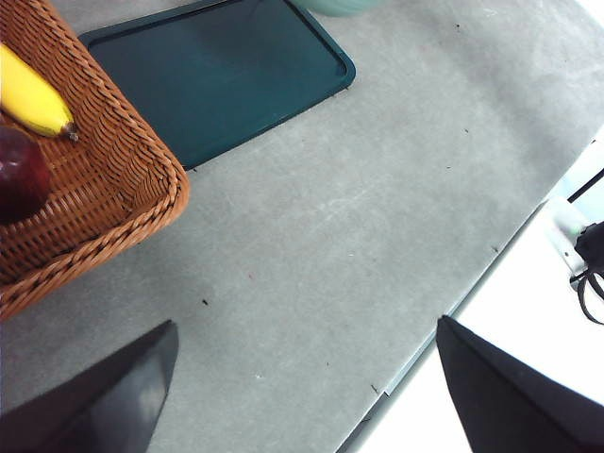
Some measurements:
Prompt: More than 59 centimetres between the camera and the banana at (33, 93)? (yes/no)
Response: no

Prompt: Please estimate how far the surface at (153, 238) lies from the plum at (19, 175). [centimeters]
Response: 10 centimetres

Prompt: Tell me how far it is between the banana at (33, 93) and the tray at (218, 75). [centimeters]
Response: 18 centimetres

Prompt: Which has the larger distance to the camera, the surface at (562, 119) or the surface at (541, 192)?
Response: the surface at (562, 119)

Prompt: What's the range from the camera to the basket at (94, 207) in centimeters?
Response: 33 centimetres

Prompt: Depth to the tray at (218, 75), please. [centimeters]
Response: 44 centimetres

